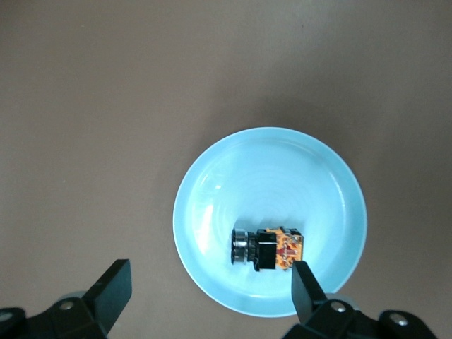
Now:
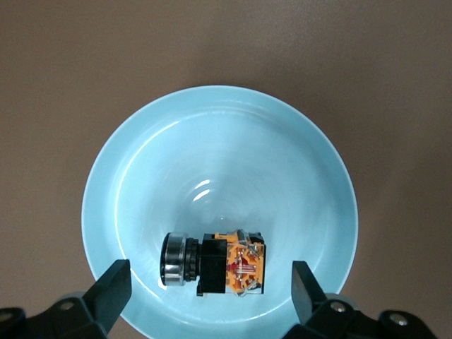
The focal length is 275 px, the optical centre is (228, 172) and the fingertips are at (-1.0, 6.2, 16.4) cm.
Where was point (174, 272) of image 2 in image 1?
[241, 255]
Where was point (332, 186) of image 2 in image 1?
[347, 195]
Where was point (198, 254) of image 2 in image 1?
[256, 242]
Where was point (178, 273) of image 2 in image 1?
[243, 255]
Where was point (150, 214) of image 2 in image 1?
[217, 214]
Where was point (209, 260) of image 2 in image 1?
[264, 246]
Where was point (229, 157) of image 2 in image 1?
[273, 174]
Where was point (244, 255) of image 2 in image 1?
[288, 243]
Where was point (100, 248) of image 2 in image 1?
[183, 239]
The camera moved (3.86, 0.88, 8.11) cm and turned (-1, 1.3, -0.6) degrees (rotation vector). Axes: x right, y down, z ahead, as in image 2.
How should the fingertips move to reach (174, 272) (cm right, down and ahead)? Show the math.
Match in image 1: (241, 255)
Lens distortion: small
Corrected for the turn = (241, 255) rotated by (1, -1.3, 0.6) degrees = (234, 250)
Disparity in x = 234 - 174 = 60 px
Pixels from centre = 234 - 228 = 6 px
Depth = (focal length * move right - pixels from centre * move ahead) / disparity = (275 * 3.86 - 6 * 8.11) / 60 = (1061.5 - 48.66) / 60 = 1012.84 / 60 = 16.9 cm
Right of the camera = (x - centre x) * depth / focal length = (174 - 228) * 16.9 / 275 = -3.3 cm
Down from the camera = (y - centre y) * depth / focal length = (272 - 172) * 16.9 / 275 = 6.1 cm
From the fingertips = (right, down, depth) - fingertips = (-3.3, 6.1, 16.9) - (-1.0, 6.2, 16.4) = (-2.3, -0.1, 0.5) cm
Is that point where the fingertips would close? maybe
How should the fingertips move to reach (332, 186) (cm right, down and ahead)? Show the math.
Match in image 1: (347, 195)
Lens distortion: small
Corrected for the turn = (347, 195) rotated by (1, -1.3, 0.6) degrees = (339, 191)
Disparity in x = 339 - 332 = 7 px, too small to triangulate
Estimated depth ≈ 18.7 cm
Right of the camera = (x - centre x) * depth / focal length = (332 - 228) * 18.7 / 275 = 7.1 cm
Down from the camera = (y - centre y) * depth / focal length = (186 - 172) * 18.7 / 275 = 1.0 cm
From the fingertips = (right, down, depth) - fingertips = (7.1, 1.0, 18.7) - (-1.0, 6.2, 16.4) = (8.1, -5.2, 2.3) cm
Is that point where the fingertips would close? no
